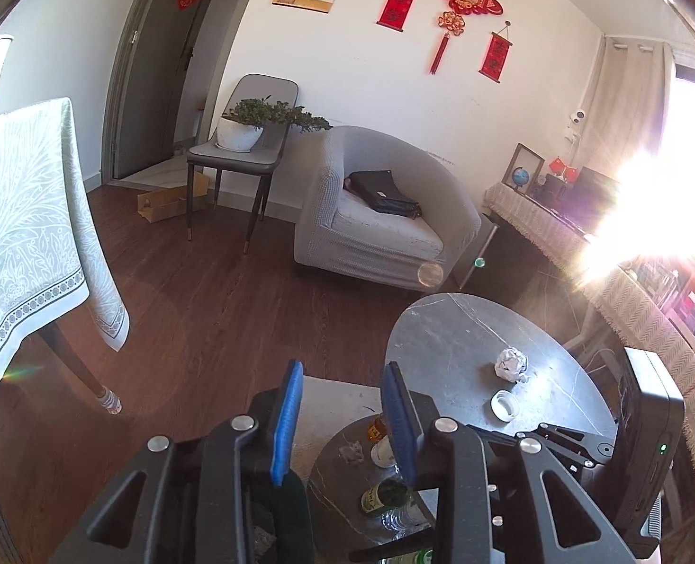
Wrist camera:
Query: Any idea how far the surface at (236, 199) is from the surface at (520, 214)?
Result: 1.64m
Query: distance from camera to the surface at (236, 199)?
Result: 1.62m
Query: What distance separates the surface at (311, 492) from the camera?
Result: 0.47m
